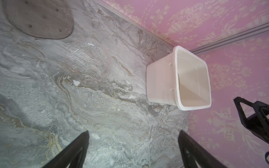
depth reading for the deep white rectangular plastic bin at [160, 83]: 15.9 in.
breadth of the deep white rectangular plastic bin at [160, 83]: 8.4 in.
